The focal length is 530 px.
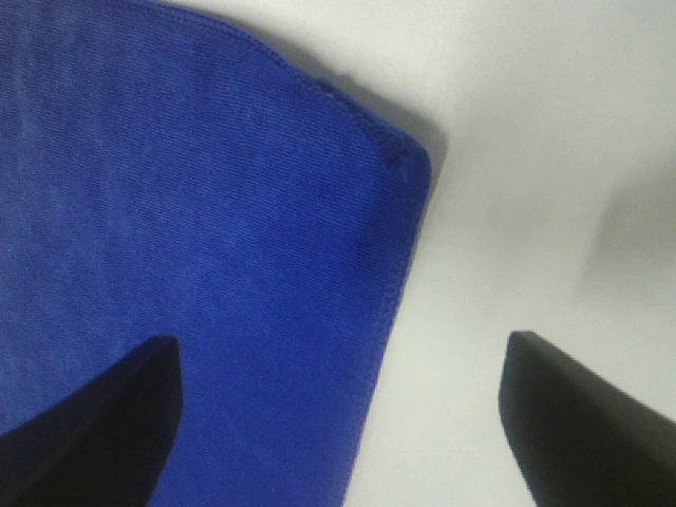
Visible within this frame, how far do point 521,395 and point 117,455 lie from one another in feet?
0.254

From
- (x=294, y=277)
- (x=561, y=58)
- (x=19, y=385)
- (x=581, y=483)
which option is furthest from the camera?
(x=19, y=385)

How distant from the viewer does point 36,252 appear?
0.246 metres

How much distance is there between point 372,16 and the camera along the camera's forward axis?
0.161 metres

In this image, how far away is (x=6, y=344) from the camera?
27.6 centimetres

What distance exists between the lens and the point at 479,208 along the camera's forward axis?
0.547 ft

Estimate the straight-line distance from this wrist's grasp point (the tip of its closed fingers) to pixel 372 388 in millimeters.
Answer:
83

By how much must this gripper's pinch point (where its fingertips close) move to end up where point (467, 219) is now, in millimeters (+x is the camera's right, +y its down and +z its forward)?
(41, -36, 48)

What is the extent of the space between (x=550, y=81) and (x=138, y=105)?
5.66 inches

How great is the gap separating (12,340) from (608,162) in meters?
0.283

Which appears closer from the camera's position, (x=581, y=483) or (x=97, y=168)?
(x=581, y=483)

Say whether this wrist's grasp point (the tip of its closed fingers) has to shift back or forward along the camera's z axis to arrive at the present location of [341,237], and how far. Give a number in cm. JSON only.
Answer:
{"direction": "forward", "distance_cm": 6.4}

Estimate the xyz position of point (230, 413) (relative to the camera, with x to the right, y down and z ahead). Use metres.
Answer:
(-0.047, 0.077, 0.231)

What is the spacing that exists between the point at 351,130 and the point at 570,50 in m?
0.067

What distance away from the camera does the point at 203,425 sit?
239 mm

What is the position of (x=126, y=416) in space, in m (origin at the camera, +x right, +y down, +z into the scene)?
(-0.037, 0.032, 0.093)

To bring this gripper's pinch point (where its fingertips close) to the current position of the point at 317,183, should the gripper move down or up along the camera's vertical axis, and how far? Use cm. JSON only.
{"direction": "up", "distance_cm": 4.9}

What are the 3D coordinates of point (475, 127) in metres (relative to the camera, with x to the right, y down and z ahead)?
(0.042, -0.033, 0.160)

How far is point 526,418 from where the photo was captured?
4.23 inches

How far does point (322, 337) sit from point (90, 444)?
0.123 meters

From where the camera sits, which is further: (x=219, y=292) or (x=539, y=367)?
(x=219, y=292)

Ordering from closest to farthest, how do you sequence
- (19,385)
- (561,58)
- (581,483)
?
(581,483), (561,58), (19,385)

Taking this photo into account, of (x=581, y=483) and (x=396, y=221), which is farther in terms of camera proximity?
(x=396, y=221)

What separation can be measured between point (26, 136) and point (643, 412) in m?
0.239

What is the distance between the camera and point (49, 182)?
229mm

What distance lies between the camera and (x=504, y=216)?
0.539ft

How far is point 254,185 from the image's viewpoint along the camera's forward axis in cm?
19.2
